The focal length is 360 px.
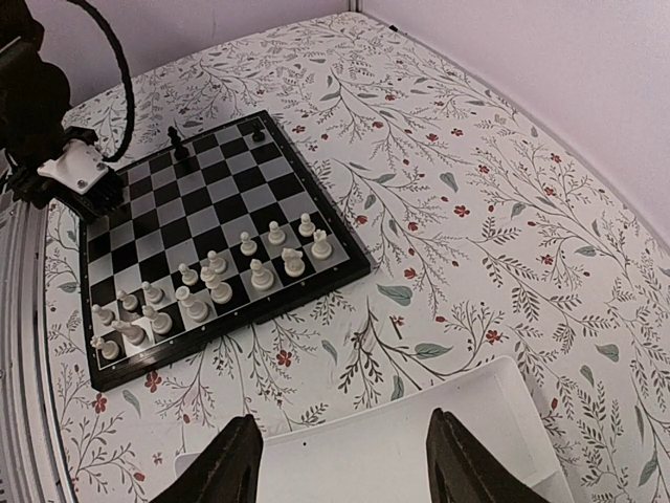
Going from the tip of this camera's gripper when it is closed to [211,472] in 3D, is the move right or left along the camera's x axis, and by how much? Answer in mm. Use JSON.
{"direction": "left", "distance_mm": 28}

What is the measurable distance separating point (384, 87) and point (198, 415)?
0.499m

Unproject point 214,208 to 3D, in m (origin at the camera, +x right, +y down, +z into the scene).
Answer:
(-0.129, -0.043, 0.360)

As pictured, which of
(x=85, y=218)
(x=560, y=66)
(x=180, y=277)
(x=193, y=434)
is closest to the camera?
(x=193, y=434)

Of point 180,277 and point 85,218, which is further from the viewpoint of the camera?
point 85,218

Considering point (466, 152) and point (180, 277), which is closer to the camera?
point (180, 277)

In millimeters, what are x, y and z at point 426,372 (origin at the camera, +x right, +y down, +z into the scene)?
(74, 101, 275)

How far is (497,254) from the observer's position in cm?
33.6

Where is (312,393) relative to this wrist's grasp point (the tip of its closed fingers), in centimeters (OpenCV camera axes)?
(-2.1, 6.3, 17.6)

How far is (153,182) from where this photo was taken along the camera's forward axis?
0.388 meters

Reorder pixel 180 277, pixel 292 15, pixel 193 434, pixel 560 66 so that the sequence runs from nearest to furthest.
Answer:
pixel 193 434 → pixel 180 277 → pixel 560 66 → pixel 292 15

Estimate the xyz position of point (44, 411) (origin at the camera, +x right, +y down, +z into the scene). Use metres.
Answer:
(-0.293, 0.162, 0.248)

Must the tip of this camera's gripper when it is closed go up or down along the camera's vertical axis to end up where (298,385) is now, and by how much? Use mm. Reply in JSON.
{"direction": "down", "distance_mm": 57}

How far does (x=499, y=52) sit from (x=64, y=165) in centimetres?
62.2

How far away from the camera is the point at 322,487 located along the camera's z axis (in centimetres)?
22.5

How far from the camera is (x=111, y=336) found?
0.915 feet

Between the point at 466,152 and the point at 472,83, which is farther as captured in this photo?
the point at 472,83

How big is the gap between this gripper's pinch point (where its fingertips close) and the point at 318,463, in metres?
0.180

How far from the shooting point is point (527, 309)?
301 mm

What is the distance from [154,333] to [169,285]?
49 mm

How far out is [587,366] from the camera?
263 mm

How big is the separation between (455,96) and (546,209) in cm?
23.6

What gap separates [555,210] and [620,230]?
0.100 metres

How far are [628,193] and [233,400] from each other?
0.551 m

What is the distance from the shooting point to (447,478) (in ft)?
0.253

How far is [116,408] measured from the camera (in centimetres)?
25.7

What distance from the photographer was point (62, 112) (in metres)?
0.210
